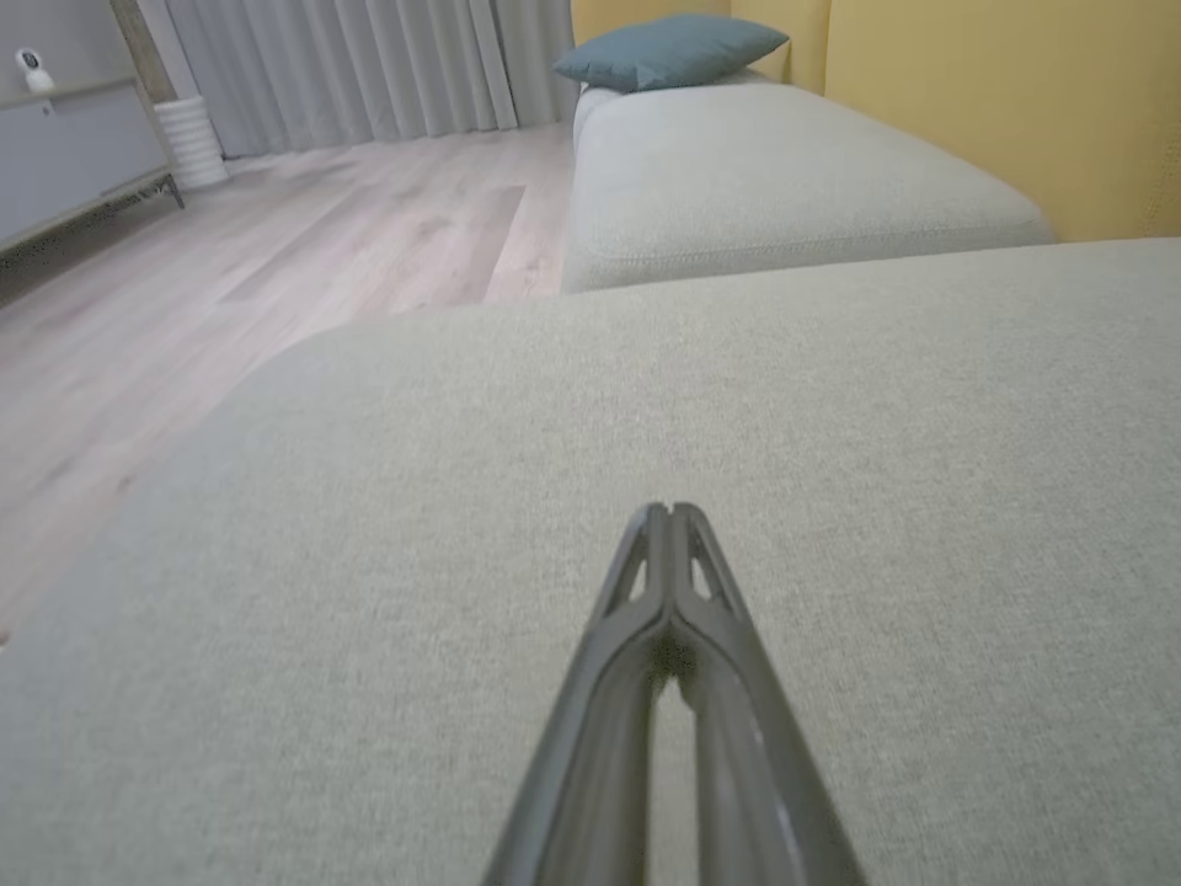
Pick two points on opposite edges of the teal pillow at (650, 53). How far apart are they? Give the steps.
Physical span ≈ 64.0 cm
Edge pixels: (556, 63), (786, 40)
Span in pixels = √((786 - 556)² + (63 - 40)²) = 231 px
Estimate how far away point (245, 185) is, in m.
2.712
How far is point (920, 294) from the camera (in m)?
0.398
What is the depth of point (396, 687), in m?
0.209
